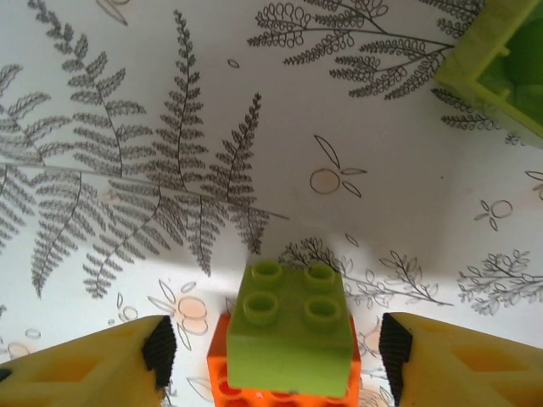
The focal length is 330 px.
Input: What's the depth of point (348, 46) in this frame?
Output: About 3.2 inches.
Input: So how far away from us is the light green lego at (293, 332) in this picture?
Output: About 3.3 inches.
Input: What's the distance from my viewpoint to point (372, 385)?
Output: About 5.0 inches.
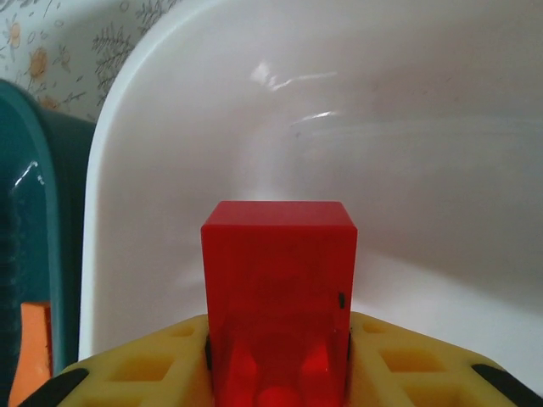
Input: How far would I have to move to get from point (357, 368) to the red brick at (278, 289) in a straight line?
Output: About 0.9 inches.
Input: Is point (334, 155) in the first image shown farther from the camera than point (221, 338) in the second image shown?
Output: Yes.
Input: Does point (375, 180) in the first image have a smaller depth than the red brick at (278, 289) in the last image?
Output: No.
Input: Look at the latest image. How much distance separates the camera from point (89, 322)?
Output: About 3.6 inches.
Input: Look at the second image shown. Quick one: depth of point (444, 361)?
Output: About 2.5 inches.
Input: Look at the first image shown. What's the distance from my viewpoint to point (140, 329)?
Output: About 3.1 inches.
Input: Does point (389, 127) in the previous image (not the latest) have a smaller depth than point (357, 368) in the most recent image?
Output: No.
